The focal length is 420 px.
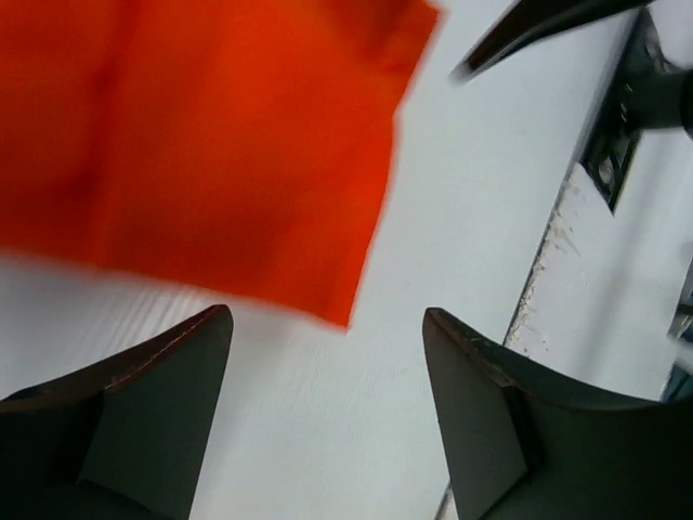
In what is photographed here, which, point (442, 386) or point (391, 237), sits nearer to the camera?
point (442, 386)

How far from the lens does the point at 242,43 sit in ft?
0.568

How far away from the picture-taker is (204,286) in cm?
18.7

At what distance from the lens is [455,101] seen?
1.009 feet

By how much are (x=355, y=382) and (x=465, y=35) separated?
25.9 centimetres

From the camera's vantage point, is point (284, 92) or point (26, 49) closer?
point (26, 49)

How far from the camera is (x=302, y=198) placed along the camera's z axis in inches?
7.95

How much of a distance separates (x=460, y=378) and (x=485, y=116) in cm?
28.2

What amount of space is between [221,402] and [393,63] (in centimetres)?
20.7

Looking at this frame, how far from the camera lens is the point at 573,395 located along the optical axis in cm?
7.1

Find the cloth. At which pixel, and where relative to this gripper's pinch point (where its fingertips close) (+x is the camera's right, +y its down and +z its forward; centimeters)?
[217, 141], offset (-4.7, -6.9, 2.8)

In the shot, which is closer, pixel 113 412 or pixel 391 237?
pixel 113 412

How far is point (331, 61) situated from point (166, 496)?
186 mm

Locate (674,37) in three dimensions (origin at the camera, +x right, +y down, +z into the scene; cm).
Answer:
(42.5, -29.3, 53.8)

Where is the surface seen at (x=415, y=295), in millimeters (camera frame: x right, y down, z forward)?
(54, 21, 311)

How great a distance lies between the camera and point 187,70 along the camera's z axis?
0.167m

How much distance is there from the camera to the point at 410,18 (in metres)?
0.230

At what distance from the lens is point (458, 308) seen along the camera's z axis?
34.6 centimetres
